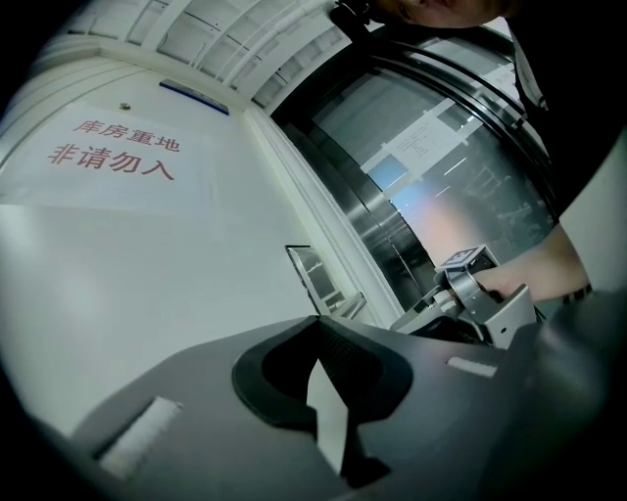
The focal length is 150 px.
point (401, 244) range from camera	59 cm
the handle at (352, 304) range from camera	18 cm
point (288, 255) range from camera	23 cm
